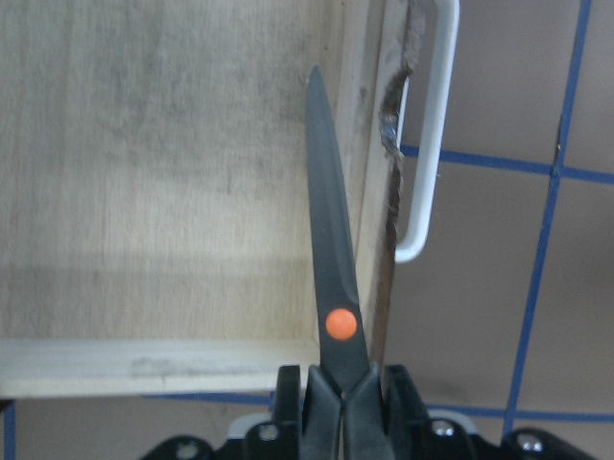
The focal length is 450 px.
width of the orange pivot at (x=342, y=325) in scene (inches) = 0.4
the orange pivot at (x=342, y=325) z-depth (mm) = 143
